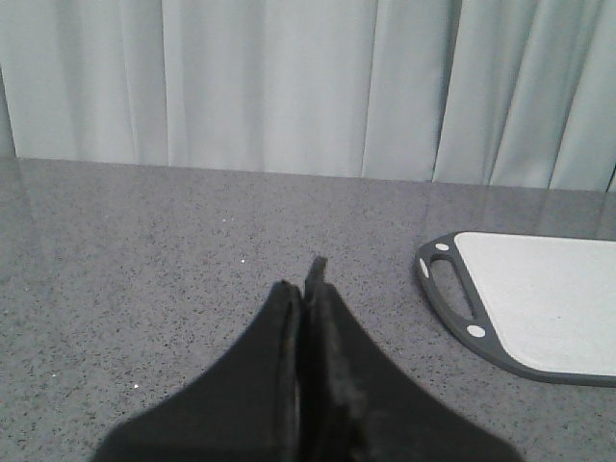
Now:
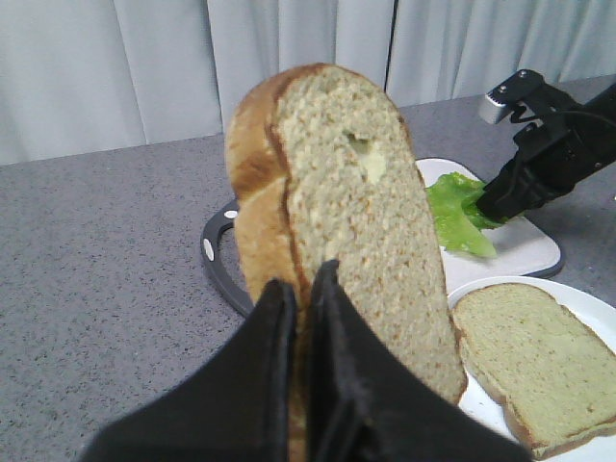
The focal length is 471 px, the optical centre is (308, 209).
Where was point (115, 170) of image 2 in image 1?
[334, 192]
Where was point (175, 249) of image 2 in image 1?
[386, 264]
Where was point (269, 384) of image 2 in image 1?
on the gripper
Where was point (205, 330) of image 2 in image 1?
[415, 338]
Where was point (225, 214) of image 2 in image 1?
[436, 245]
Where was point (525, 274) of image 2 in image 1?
out of view
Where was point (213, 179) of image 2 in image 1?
[422, 216]
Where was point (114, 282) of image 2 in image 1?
[331, 275]
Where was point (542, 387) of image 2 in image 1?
out of view
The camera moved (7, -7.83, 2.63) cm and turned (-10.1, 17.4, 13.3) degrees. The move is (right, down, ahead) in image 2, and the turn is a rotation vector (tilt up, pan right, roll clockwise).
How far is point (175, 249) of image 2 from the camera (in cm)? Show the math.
Match in image 1: (386, 264)
Lens distortion: small
Corrected for the turn = (386, 264) rotated by (10.1, -17.4, -13.3) degrees = (244, 178)
Disparity in y = 178 − 249 = -71 px
Pixels from centre = 178 − 209 = -31 px
Depth = (focal length × move down − pixels from centre × move ahead) ÷ disparity = (471 × (-7.83) − (-31) × 2.63) ÷ (-71) = (-3687.93 − (-81.53)) ÷ (-71) = -3606.4 ÷ (-71) = 50.8 cm
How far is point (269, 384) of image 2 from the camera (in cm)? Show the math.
Match in image 1: it moves with the camera, so can't triangulate
Estimated depth ≈ 6.8 cm
